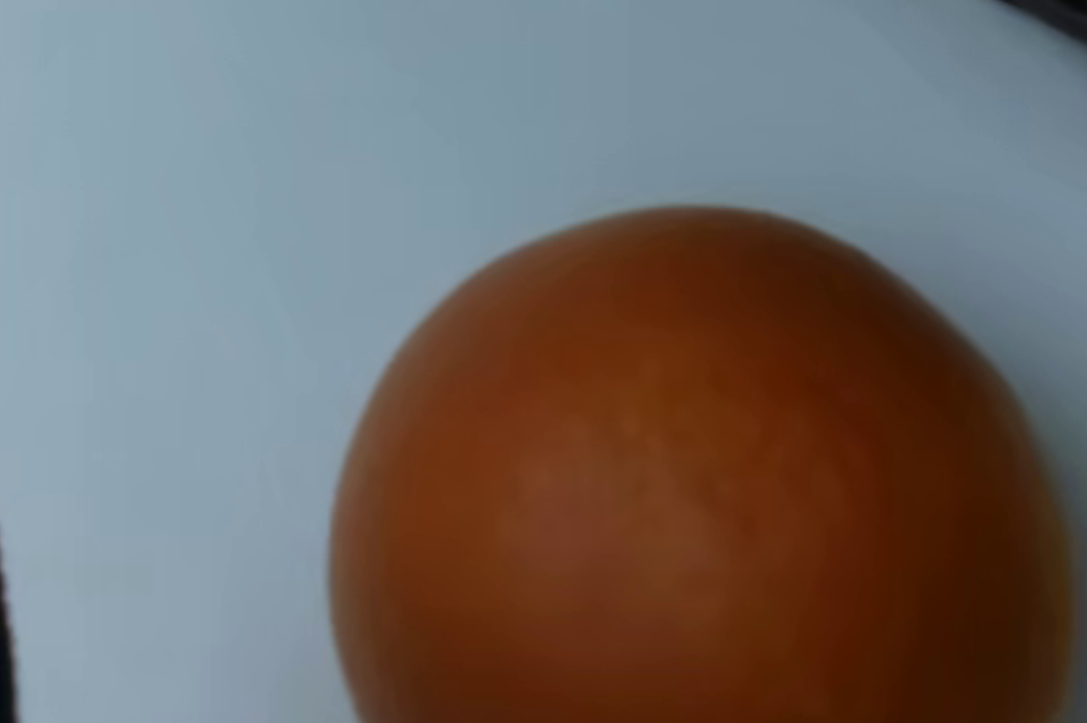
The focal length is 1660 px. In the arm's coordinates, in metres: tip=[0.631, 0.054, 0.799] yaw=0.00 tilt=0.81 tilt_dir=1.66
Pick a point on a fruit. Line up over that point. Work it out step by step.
Fruit: at (696, 502)
Where the gripper would land: (548, 587)
Gap right in the picture ≈ 0.011 m
Gap up in the picture ≈ 0.006 m
Picture right, in the arm's axes = (cos(yaw), sin(yaw)) = (cos(0.00), sin(0.00)) = (1.000, 0.000)
Picture up, in the arm's axes = (-sin(yaw), cos(yaw)) = (0.000, 1.000)
Move = gap right * picture right + gap up * picture up = 0.011 * (1.000, 0.000) + 0.006 * (0.000, 1.000) = (0.011, 0.006) m
Goal = tip + move = (0.631, 0.054) + (0.011, 0.006) = (0.642, 0.060) m
Length of the move = sqrt(0.011^2 + 0.006^2) = 0.013 m
Lined up before the move (within 0.02 m)? 0.013 < 0.02, so yes
